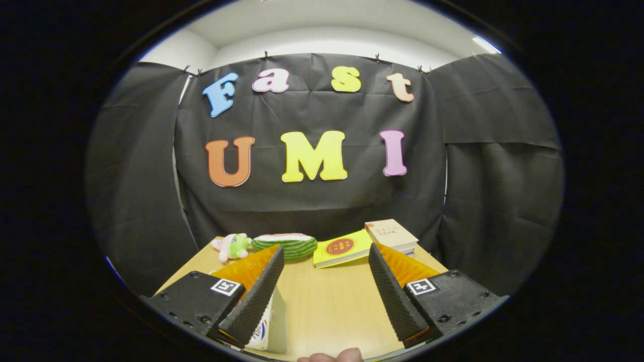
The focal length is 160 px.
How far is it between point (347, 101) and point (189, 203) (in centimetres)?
121.5

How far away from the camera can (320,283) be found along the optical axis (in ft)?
1.629

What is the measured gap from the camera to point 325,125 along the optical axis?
84.5 centimetres

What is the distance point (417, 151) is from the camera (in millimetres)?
906

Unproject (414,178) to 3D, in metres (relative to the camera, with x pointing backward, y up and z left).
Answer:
(-0.923, 0.036, -0.560)

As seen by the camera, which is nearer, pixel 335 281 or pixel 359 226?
pixel 335 281

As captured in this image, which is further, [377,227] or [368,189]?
[368,189]

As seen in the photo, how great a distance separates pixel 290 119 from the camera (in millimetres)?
819

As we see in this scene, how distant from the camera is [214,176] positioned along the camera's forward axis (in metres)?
0.771

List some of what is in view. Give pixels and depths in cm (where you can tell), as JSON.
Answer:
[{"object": "yellow book", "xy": [341, 249], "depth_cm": 63.9}, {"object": "green-striped watermelon plush", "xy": [285, 245]}, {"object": "pale book", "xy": [392, 235], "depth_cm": 64.1}, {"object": "pale wooden table", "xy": [322, 301], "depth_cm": 38.9}, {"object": "white carton", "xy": [269, 327]}, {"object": "pink-and-green soft toy", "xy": [231, 246], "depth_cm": 56.5}]

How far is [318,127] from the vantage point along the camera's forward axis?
0.842 metres

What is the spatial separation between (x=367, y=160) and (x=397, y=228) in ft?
1.453

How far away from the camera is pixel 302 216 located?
851 millimetres

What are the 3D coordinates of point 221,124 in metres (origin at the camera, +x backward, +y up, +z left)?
(-0.753, 0.402, 0.629)

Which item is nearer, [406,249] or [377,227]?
[406,249]

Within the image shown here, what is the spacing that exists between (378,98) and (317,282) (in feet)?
3.796

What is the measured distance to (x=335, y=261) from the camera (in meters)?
0.587

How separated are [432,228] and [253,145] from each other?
1.378 meters
